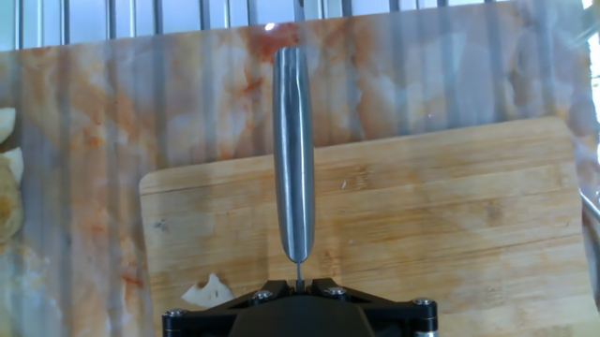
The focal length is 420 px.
The z-distance from the camera to the point at 442,288 is 32.2 cm.
The distance of the point at 104,316 from the point at 109,270 is about 3.7 cm.
From the lens, the point at 217,100 is about 35.2 cm away.
The vector from the point at 222,185 to the point at 127,159 has a length of 8.7 cm.
The distance from the point at 217,100 to the point at 349,63 is 11.3 cm.
The depth of the point at 109,270 is 34.2 cm.
The point at 104,316 lies at roughly 34.0 cm from the camera.
From where the picture was taken, the point at 222,185 is about 32.9 cm away.
